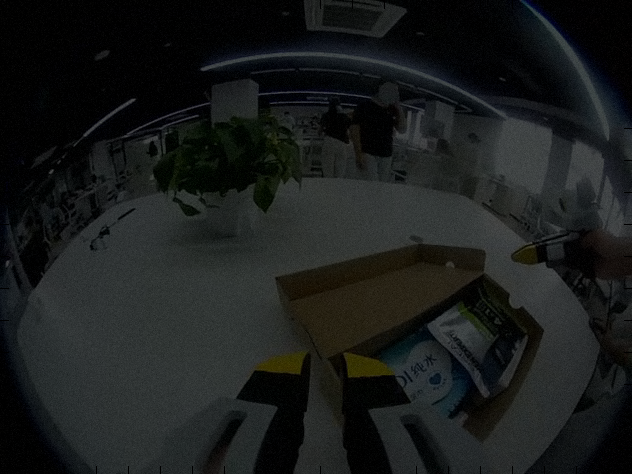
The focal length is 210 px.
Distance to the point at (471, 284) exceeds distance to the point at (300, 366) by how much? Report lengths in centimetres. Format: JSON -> {"value_cm": 16.5}
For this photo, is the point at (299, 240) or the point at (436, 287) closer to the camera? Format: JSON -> {"value": "point at (436, 287)"}
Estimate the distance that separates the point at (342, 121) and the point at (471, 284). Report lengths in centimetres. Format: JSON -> {"value_cm": 257.4}
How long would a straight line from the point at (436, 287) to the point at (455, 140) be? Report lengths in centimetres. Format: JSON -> {"value_cm": 588.0}
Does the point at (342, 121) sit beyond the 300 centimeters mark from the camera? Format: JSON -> {"value": false}
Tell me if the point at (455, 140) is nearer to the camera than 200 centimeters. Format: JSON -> {"value": false}
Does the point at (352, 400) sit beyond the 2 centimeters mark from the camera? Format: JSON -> {"value": true}
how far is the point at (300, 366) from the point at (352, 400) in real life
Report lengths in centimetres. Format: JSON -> {"value_cm": 3.1}
